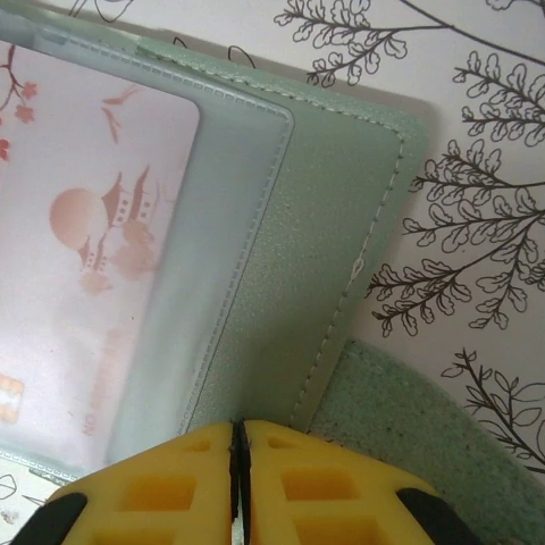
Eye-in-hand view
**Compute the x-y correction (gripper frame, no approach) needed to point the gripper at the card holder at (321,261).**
0.016 m to the right and 0.037 m up

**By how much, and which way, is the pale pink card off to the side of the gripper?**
0.038 m to the left

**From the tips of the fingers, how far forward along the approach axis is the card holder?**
about 0.009 m

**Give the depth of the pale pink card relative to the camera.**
about 0.095 m

